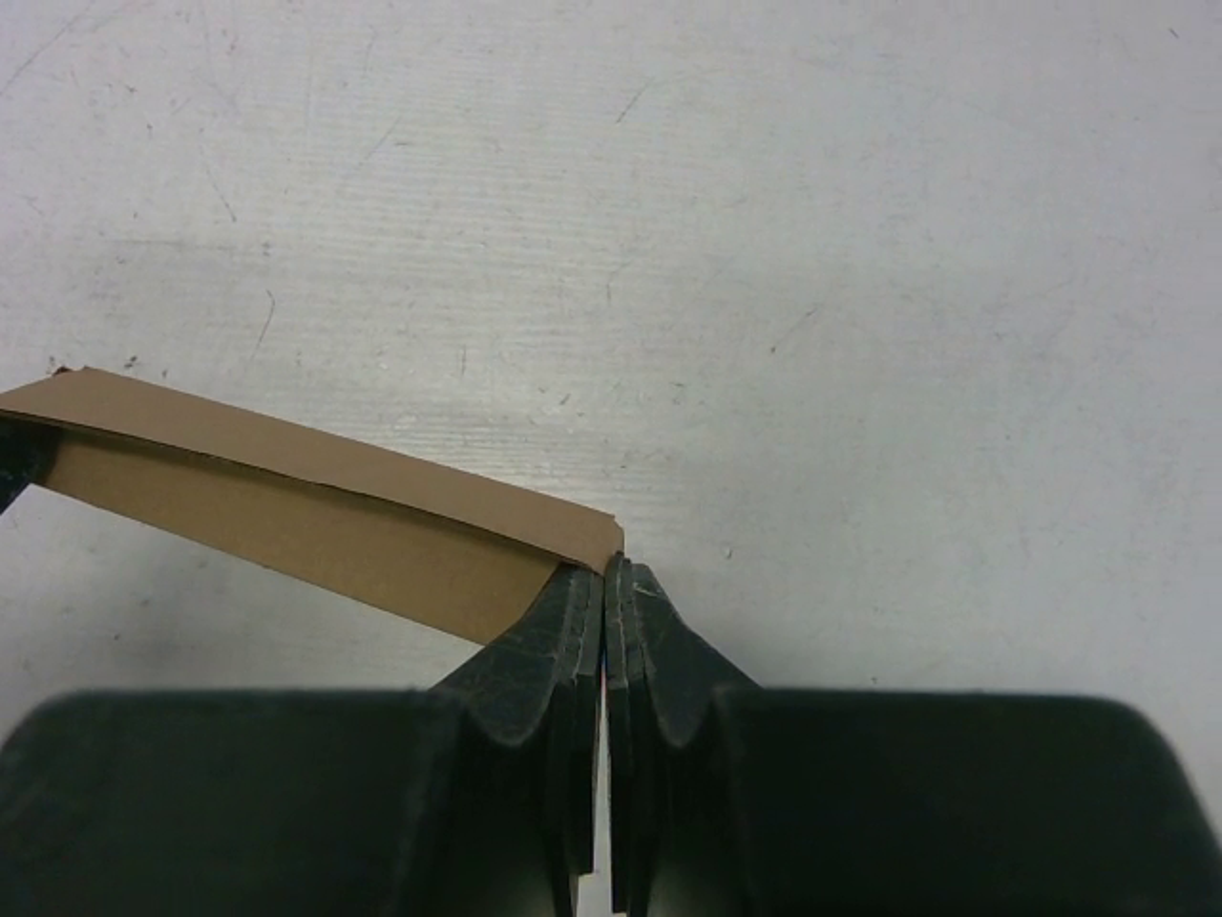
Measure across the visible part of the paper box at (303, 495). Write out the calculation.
True size ≈ 3.1 cm
Opposite edges: (282, 572), (322, 432)
Size in pixels = sqrt((322 - 282)^2 + (572 - 432)^2) = 146 px
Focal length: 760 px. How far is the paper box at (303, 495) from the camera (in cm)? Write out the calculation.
Depth = focal length * true size / size in pixels = 760 * 3.1 / 146 = 16.1 cm
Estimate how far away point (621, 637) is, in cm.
10.2
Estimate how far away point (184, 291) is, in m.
0.250
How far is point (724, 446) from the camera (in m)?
0.242
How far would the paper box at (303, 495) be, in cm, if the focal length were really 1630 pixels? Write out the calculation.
Depth = focal length * true size / size in pixels = 1630 * 3.1 / 146 = 34.6 cm
